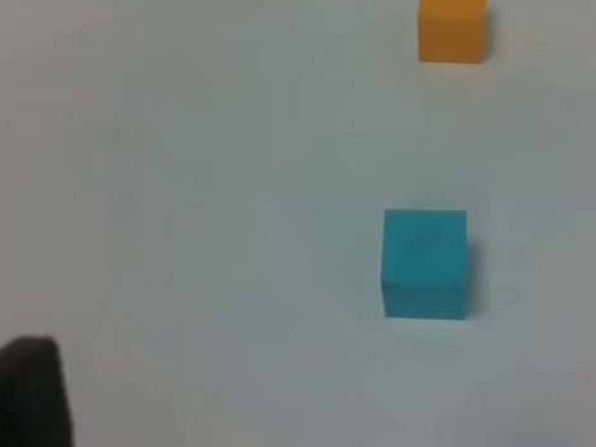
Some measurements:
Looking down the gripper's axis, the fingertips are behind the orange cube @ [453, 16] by 14.0in.
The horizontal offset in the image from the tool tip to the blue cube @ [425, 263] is 1.8in to the right.
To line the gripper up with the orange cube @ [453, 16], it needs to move 3.1in to the right.
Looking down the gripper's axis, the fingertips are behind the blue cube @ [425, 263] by 8.4in.
